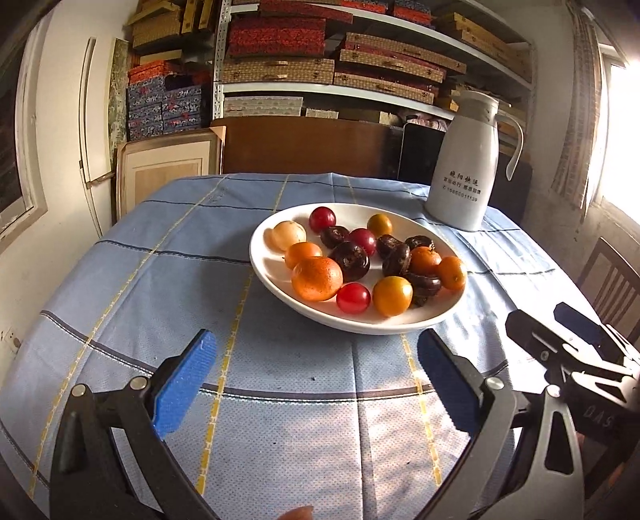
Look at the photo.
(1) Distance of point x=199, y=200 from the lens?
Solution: 444 mm
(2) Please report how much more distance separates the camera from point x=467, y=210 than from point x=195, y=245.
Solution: 112 mm
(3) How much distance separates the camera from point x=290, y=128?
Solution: 1047 mm
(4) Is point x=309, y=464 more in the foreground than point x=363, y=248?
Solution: Yes
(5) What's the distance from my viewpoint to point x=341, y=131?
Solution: 1064 mm
